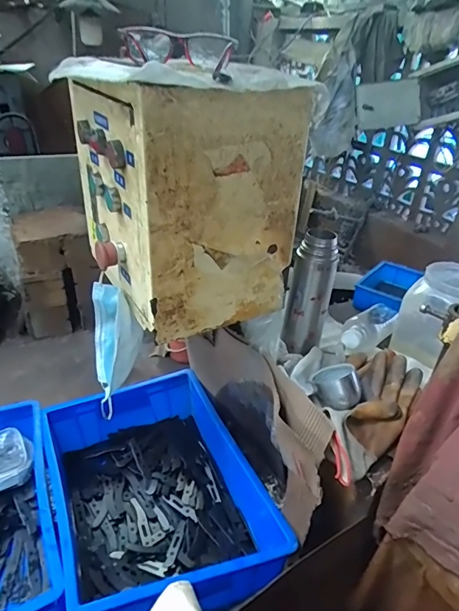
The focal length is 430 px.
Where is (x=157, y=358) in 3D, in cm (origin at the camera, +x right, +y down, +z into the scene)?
(-35.7, 26.4, 212.0)

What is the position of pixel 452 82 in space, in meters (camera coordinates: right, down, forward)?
(1.215, -1.217, 2.323)

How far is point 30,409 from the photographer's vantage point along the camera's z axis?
2.692 ft

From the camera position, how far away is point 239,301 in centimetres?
56.3

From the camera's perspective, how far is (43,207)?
7.526 ft

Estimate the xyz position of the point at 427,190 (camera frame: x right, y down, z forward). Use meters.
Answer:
(1.220, -0.710, 2.629)

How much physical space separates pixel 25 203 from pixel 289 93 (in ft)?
7.058

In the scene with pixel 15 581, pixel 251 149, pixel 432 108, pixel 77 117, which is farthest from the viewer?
pixel 432 108

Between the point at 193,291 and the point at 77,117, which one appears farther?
the point at 77,117

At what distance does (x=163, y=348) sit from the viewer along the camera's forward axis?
208.6 cm

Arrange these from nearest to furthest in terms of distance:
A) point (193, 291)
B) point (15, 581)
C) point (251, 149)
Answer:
point (251, 149), point (193, 291), point (15, 581)

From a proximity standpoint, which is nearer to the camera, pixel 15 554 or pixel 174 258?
pixel 174 258

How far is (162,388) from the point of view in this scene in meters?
0.874

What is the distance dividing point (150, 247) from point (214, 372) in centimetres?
65.6

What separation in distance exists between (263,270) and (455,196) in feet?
7.990

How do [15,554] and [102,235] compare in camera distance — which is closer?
[102,235]

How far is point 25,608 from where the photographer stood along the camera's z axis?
0.500 m

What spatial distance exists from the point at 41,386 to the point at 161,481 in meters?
1.442

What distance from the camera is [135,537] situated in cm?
70.7

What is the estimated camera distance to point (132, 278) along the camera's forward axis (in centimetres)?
54.7

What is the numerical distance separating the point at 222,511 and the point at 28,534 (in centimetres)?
32.1

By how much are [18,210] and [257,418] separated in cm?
205.2

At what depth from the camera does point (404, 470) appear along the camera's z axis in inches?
20.74
